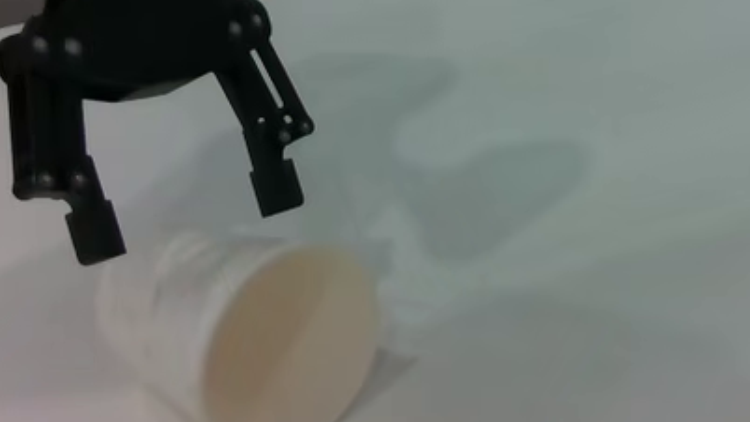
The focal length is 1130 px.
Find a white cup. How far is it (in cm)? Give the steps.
Location: (252, 333)
Endpoints: (107, 338), (372, 358)
Size in the image = sqrt((372 - 107)**2 + (358 - 338)**2) = 266 px
True size ~ 9.3 cm
Distance = focal length * true size / size in the image = 1130 * 9.3 / 266 = 39.5 cm
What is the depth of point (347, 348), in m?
0.400
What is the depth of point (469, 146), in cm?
55.8
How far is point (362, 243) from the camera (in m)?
0.492
